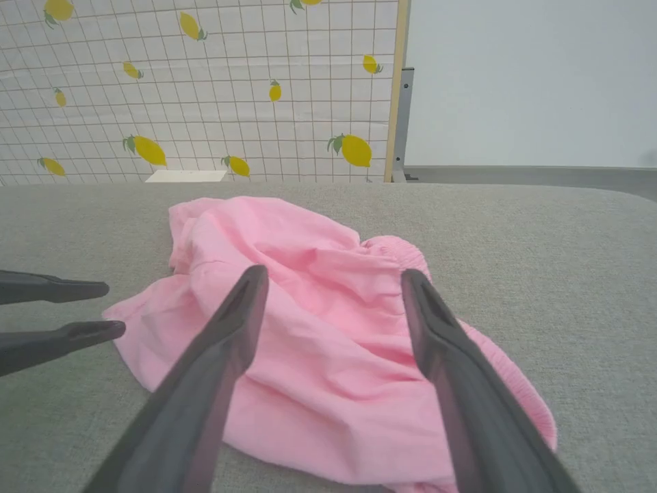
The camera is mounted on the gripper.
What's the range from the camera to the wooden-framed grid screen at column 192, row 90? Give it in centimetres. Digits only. 74.7
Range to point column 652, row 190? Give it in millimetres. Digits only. 914
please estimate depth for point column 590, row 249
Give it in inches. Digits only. 12.1
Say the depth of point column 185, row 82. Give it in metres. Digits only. 0.739
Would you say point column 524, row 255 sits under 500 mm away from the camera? Yes.
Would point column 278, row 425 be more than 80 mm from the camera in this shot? Yes.
